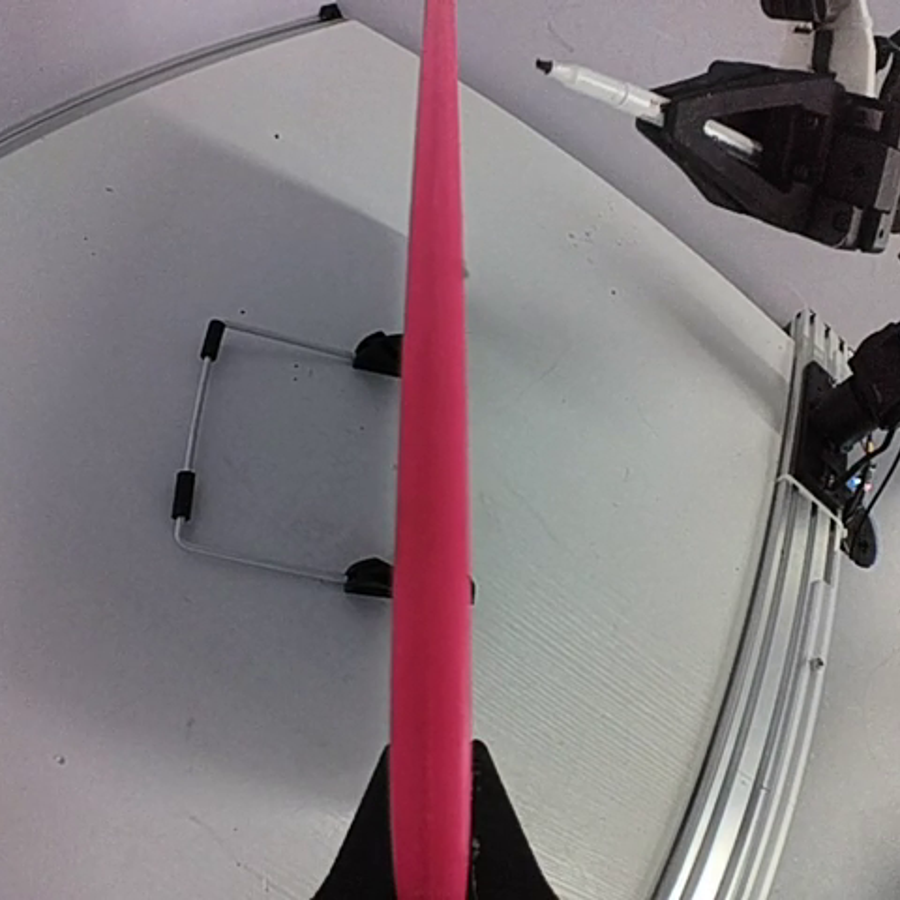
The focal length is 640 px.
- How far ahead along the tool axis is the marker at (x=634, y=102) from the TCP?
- Roughly 5.9in ahead of the tips.
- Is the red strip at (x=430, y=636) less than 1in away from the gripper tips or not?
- No.
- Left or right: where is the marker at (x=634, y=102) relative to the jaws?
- Should be right.
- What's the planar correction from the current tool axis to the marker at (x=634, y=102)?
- It's 2.5in to the right and 4.2in up in the gripper's frame.
